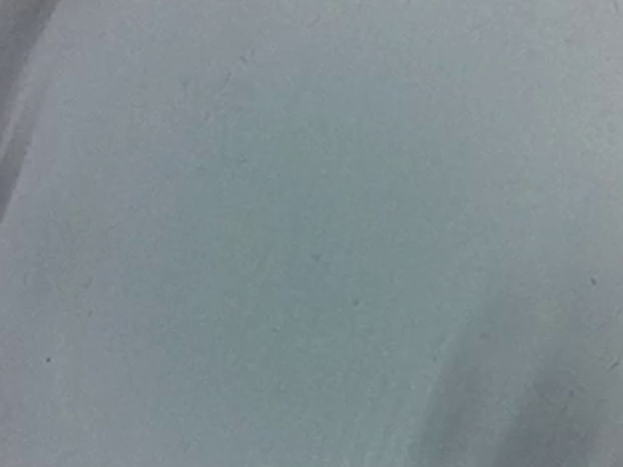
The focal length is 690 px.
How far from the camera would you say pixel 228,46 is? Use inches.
10.5 in

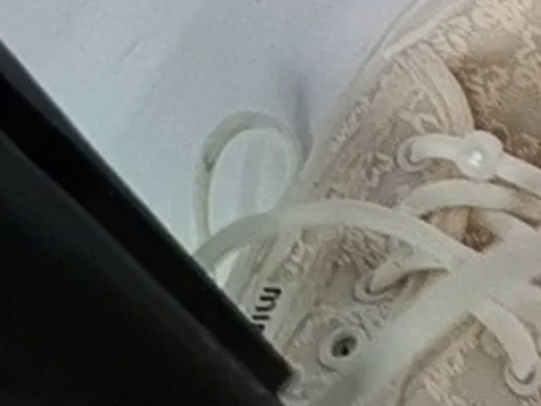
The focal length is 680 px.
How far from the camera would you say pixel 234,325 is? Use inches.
3.2 in

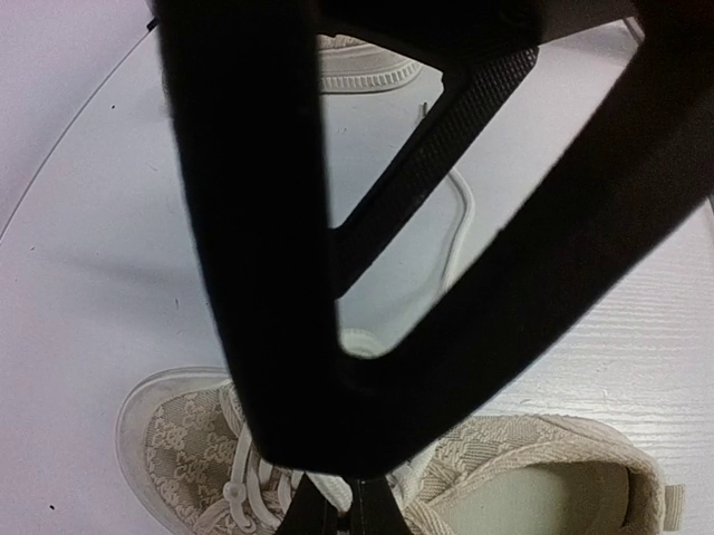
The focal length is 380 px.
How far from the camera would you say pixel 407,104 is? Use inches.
11.2 in

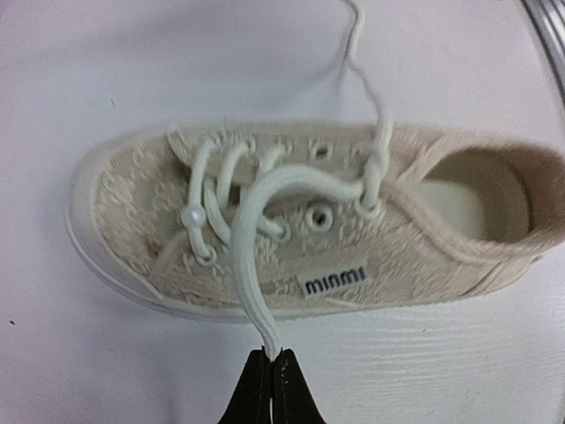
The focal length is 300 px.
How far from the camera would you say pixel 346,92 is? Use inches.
7.1 in

